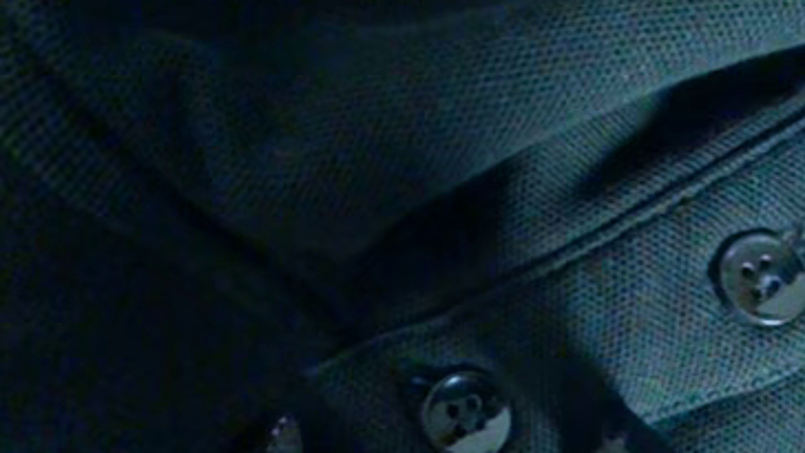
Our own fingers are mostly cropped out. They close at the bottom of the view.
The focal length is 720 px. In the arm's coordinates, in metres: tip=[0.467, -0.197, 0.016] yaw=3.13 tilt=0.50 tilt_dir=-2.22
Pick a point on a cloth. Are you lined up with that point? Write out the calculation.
Cloth: at (388, 65)
Spot straight below the gripper: (423, 444)
Offset right in the image ≈ -0.008 m
Offset up in the image ≈ 0.049 m
Image right, in the arm's axes = (cos(yaw), sin(yaw)) = (cos(3.13), sin(3.13)) = (-1.000, 0.012)
Image up, in the arm's axes = (-sin(yaw), cos(yaw)) = (-0.012, -1.000)
Move = offset right * image right + offset up * image up = -0.008 * (-1.000, 0.012) + 0.049 * (-0.012, -1.000) = (0.007, -0.049) m
Target = tip + move = (0.467, -0.197) + (0.007, -0.049) = (0.474, -0.246) m
Distance to move = sqrt(0.007^2 + (-0.049)^2) = 0.049 m
Lined up (within 0.02 m)? 0.049 >= 0.02, so no
